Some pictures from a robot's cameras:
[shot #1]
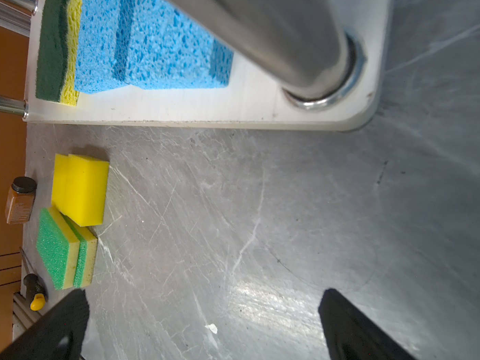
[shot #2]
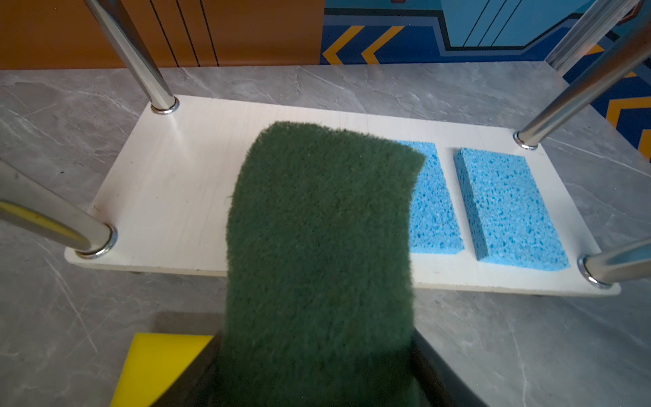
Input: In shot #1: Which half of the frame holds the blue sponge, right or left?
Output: left
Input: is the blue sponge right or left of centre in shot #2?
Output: right
